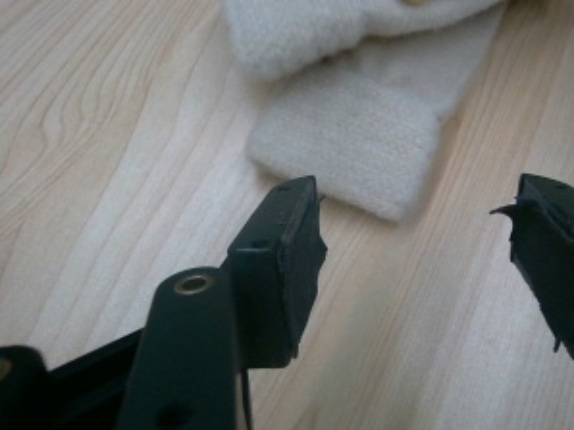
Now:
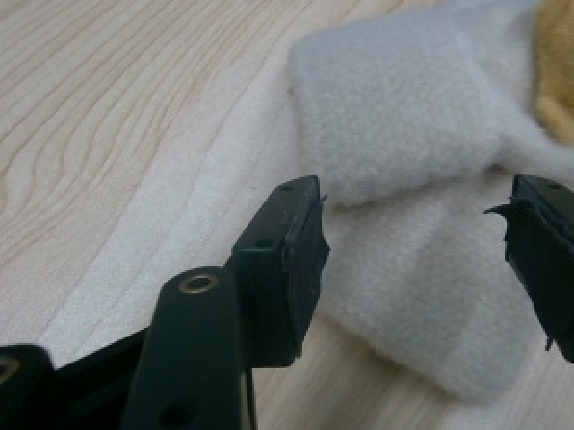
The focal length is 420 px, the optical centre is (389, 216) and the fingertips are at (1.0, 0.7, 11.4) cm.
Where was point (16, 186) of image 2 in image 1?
[52, 131]
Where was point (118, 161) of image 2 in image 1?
[120, 106]
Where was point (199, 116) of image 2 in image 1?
[174, 68]
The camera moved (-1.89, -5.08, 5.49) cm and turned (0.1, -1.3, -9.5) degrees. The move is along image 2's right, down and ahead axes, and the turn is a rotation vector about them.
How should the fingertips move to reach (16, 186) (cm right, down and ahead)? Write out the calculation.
Same point in image 1: (52, 131)
Lens distortion: small
Corrected for the turn = (52, 131) rotated by (-0.1, 1.3, 9.5) degrees = (86, 81)
Shift in y = 81 - 186 = -105 px
Pixels from centre = 81 - 216 = -135 px
Depth = (focal length · move down - pixels from centre · move ahead) / shift = (420 · (-5.08) - (-135) · 5.49) / (-105) = (-2133.6 - (-741.15)) / (-105) = -1392.45 / (-105) = 13.3 cm
Right of the camera ≈ -12.0 cm
Down from the camera ≈ -1.0 cm
From the fingertips = (right, down, depth) - fingertips = (-12.0, -1.0, 13.3) - (1.0, 0.7, 11.4) = (-13.0, -1.7, 1.9) cm
Would the fingertips close on that exact spot? no
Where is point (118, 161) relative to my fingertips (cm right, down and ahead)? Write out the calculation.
Same point in image 1: (120, 106)
Lens distortion: small
Corrected for the turn = (120, 106) rotated by (-0.1, 1.3, 9.5) degrees = (155, 67)
Shift in y = 67 - 161 = -94 px
Pixels from centre = 67 - 216 = -149 px
Depth = (focal length · move down - pixels from centre · move ahead) / shift = (420 · (-5.08) - (-149) · 5.49) / (-94) = (-2133.6 - (-818.01)) / (-94) = -1315.59 / (-94) = 14.0 cm
Right of the camera = (x - centre x) · depth / focal length = (118 - 389) · 14.0 / 420 = -9.0 cm
Down from the camera = (y - centre y) · depth / focal length = (161 - 216) · 14.0 / 420 = -1.8 cm
From the fingertips = (right, down, depth) - fingertips = (-9.0, -1.8, 14.0) - (1.0, 0.7, 11.4) = (-10.0, -2.5, 2.6) cm
Would the fingertips close on that exact spot? no
